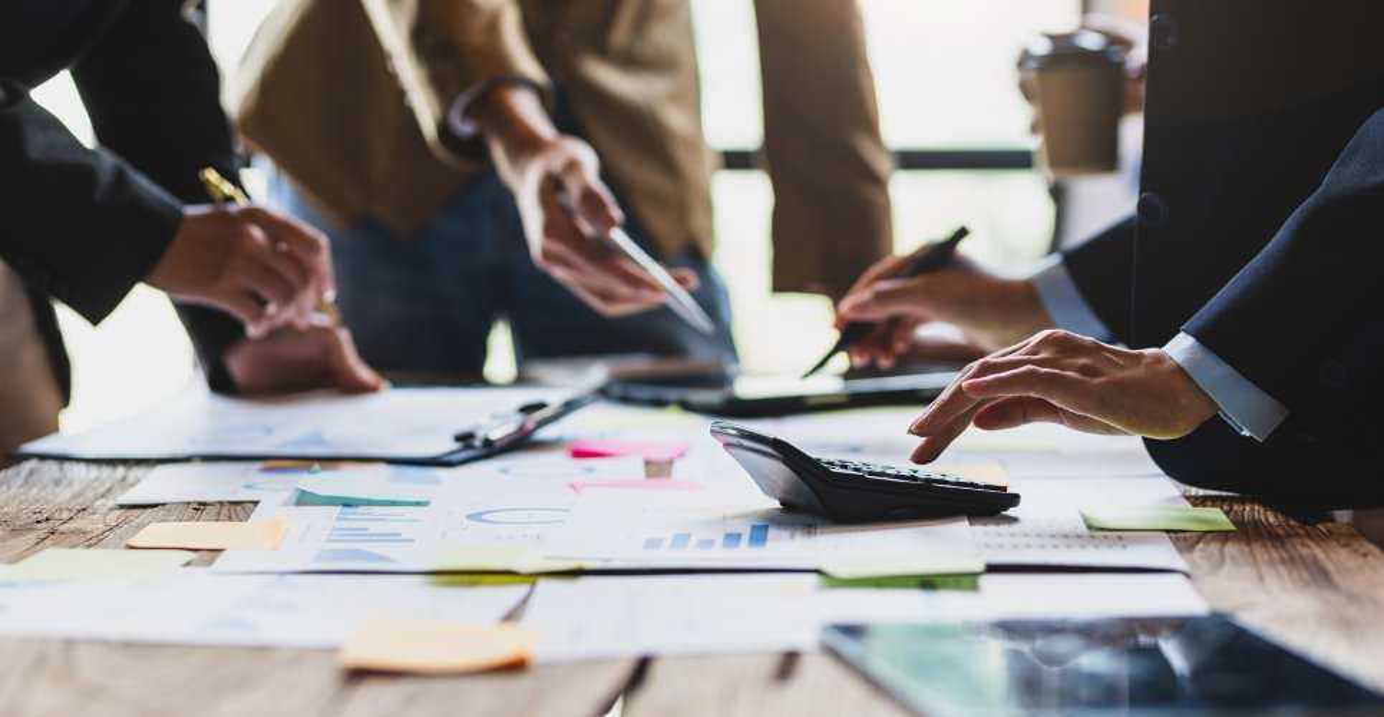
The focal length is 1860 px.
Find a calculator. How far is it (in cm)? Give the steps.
Position in the image: (855, 482)
Edge pixels: (712, 436), (1016, 505)
Apparent span = sqrt((1016 - 712)^2 + (505 - 436)^2) = 312 px
Real span: about 13.7 cm
Distance from the camera = focal length * real span / apparent span = 1860 * 13.7 / 312 = 81.7 cm
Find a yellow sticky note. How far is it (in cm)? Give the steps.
Position in the image: (438, 647)
Edge pixels: (342, 648), (537, 643)
Apparent span = sqrt((537 - 342)^2 + (648 - 643)^2) = 195 px
Real span: about 7.1 cm
Distance from the camera = focal length * real span / apparent span = 1860 * 7.1 / 195 = 67.7 cm
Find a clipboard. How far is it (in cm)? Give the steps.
Position in the image: (324, 428)
Edge pixels: (15, 453), (591, 397)
Apparent span = sqrt((591 - 15)^2 + (453 - 397)^2) = 579 px
Real span: about 32.6 cm
Distance from the camera = focal length * real span / apparent span = 1860 * 32.6 / 579 = 104.7 cm
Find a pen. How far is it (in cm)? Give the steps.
Position in the image: (908, 271)
Edge pixels: (803, 377), (967, 228)
Apparent span = sqrt((967 - 803)^2 + (377 - 228)^2) = 222 px
Real span: about 13.4 cm
Distance from the camera = focal length * real span / apparent span = 1860 * 13.4 / 222 = 112.3 cm
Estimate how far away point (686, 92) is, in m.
1.420
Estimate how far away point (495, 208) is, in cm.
139.0
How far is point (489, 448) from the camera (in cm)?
98.4
